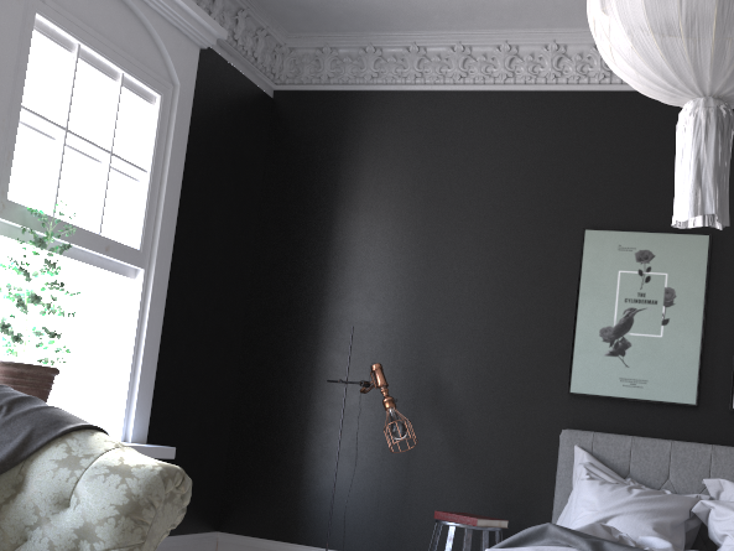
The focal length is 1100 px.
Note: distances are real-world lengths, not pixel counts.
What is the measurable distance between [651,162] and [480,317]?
1470mm

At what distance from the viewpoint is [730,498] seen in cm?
631

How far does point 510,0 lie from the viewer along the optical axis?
6.97m

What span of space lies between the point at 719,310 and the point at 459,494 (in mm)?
1999

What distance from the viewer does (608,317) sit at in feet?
22.8

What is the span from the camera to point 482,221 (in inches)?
291

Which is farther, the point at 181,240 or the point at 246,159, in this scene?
the point at 246,159

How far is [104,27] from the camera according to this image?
5.77m

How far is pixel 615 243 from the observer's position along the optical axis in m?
7.03

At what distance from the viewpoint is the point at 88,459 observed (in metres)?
3.46

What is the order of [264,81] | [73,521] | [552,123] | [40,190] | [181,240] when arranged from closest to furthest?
1. [73,521]
2. [40,190]
3. [181,240]
4. [552,123]
5. [264,81]

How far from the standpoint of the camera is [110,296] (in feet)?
21.0

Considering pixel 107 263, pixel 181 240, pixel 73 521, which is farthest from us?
pixel 181 240

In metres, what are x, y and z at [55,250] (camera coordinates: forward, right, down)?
(5.13, -1.47, -0.12)

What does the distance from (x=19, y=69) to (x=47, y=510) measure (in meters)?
2.49

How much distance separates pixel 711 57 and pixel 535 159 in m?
4.14

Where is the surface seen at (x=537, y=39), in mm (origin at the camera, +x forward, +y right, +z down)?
(7384, 1133, -1568)

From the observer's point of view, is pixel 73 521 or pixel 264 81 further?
pixel 264 81

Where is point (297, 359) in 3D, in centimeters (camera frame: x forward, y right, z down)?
(763, -48, 59)

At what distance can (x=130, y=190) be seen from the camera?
6.12 metres

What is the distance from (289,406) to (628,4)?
15.8 feet

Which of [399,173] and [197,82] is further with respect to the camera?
[399,173]

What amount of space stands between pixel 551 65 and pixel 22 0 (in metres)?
3.63
